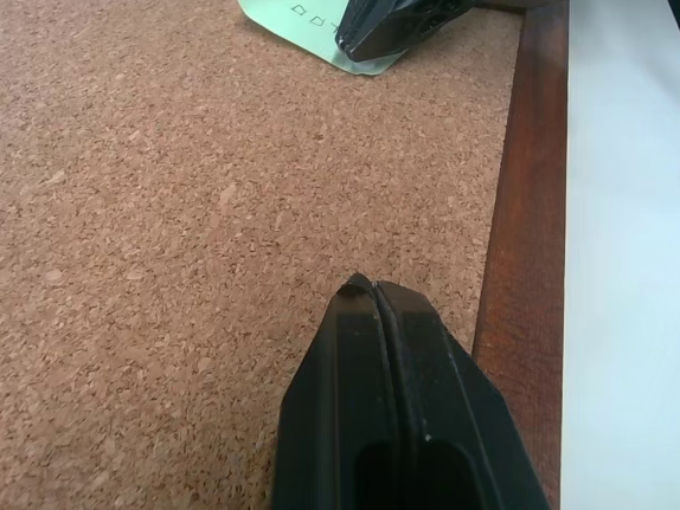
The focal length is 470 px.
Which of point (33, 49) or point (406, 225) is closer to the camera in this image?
point (406, 225)

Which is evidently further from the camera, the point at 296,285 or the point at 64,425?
the point at 296,285

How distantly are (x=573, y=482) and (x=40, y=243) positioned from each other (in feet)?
0.42

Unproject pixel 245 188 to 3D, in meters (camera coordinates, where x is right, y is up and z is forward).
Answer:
(-0.026, 0.018, 0.128)

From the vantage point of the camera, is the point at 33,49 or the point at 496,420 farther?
the point at 33,49

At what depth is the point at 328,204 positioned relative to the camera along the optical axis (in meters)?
0.12

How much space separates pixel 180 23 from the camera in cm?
18.6

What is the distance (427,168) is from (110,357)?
3.74 inches

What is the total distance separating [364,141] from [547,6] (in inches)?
4.95

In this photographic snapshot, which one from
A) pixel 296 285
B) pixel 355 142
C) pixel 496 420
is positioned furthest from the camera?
pixel 355 142

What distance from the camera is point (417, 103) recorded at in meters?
0.16

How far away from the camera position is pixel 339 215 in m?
0.12

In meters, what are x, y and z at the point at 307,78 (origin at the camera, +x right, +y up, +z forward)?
(-0.011, 0.062, 0.163)

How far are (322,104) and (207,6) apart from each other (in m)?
0.09

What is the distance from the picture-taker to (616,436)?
0.298 feet

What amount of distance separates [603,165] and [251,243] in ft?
0.35

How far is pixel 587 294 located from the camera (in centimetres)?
11.1

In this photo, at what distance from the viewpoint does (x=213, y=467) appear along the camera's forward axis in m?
0.08

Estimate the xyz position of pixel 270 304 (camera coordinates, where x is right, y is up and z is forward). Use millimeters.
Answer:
(-16, -11, 105)

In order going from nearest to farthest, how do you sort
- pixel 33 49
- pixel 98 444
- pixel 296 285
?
pixel 98 444
pixel 296 285
pixel 33 49

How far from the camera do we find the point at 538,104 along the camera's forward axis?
15.5cm

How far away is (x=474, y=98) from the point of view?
6.24 inches
